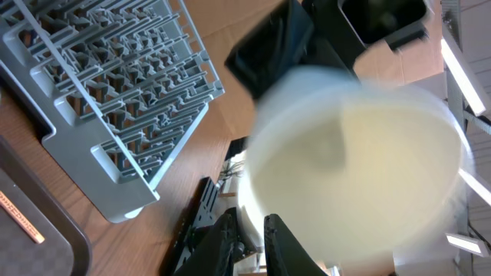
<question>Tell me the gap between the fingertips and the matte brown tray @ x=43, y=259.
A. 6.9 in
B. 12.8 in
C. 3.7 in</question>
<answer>B</answer>
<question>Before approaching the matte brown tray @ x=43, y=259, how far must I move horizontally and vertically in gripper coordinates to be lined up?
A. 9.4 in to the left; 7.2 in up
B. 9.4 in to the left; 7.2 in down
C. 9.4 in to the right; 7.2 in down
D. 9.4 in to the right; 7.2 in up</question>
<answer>B</answer>
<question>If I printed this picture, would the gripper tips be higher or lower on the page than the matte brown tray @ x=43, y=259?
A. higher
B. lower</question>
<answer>A</answer>
